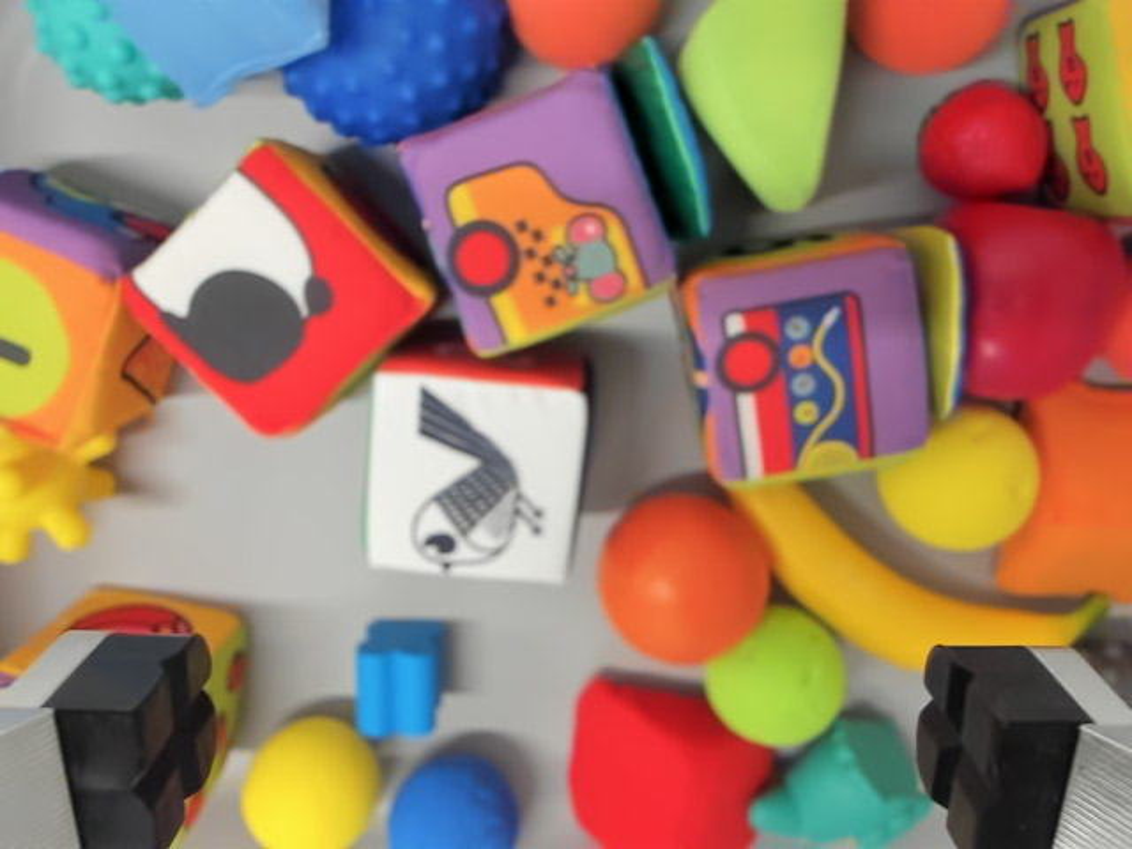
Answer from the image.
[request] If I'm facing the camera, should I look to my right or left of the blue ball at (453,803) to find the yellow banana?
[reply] left
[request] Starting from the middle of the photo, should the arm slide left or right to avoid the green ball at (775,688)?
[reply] left
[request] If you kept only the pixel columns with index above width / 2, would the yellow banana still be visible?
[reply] yes
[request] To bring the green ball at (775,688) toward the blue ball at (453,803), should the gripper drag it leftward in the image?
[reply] yes
